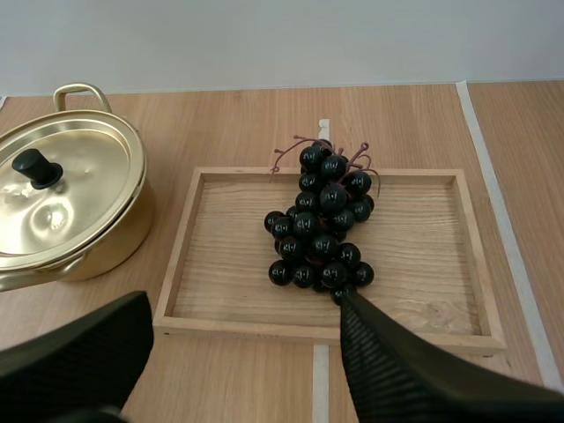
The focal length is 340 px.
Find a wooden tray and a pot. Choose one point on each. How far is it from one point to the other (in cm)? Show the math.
Wooden tray: at (419, 241), depth ~ 29.7 cm
Pot: at (77, 203), depth ~ 27.4 cm
Difference in the image plane ~ 28.8 cm
Depth difference = 29.7 - 27.4 = 2.3 cm
Straight-line distance = sqrt(difference in the image plane**2 + depth difference**2) = sqrt(28.8**2 + 2.3**2) = 28.9 cm
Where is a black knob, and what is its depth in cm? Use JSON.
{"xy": [44, 172], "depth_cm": 27.6}
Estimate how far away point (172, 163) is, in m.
0.38
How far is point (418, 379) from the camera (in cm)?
6.3
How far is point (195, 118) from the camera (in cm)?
41.8
